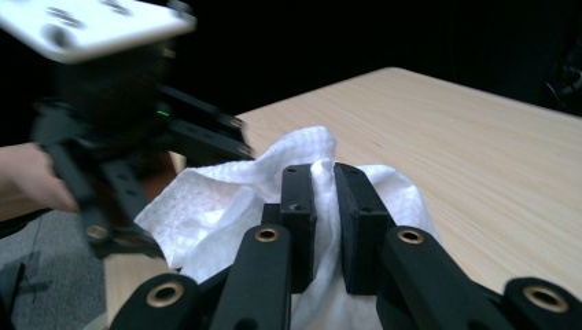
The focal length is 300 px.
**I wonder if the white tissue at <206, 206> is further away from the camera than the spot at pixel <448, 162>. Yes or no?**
no

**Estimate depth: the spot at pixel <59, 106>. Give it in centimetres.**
15.2 cm

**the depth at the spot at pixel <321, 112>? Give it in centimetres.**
51.2 cm

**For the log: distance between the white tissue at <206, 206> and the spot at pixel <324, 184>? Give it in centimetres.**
5.2 cm

